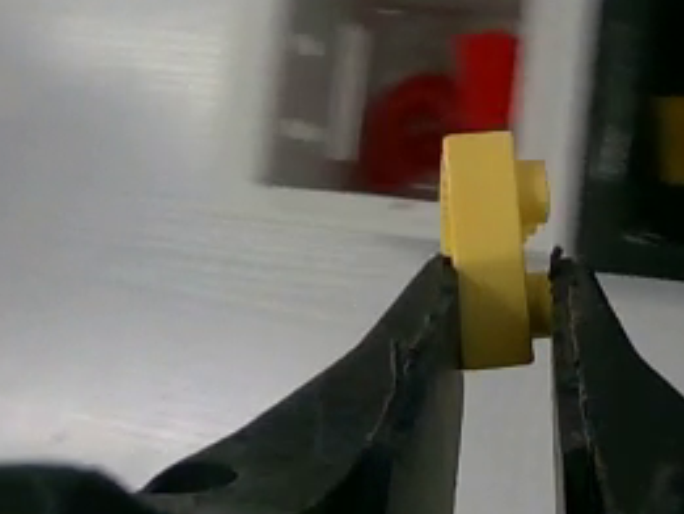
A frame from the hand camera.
Of the surface at <192, 415> and the surface at <368, 355>, the more distant from the viewpoint is the surface at <192, 415>.
The picture puts the surface at <226, 263> at a depth of 45 cm.
Of the surface at <289, 494> and the surface at <121, 381>, the one in front from the camera's view is the surface at <289, 494>.
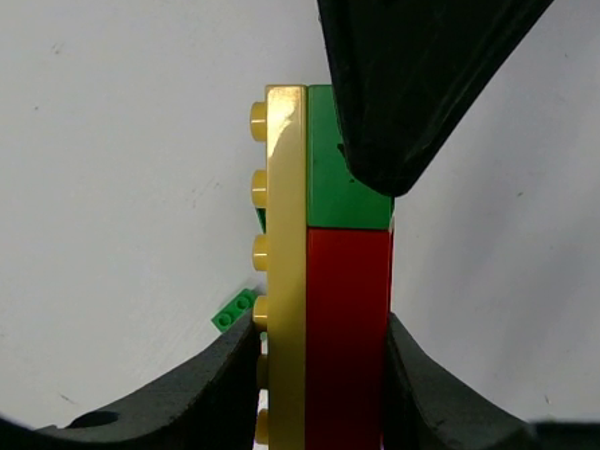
Of the surface at <104, 249> and the surface at <388, 7>, the more distant from the viewpoint is the surface at <104, 249>.
The picture puts the surface at <113, 298> at a depth of 38 cm.
Of the surface at <255, 421> and the surface at <4, 78>, the one in front from the camera's view is the surface at <255, 421>.
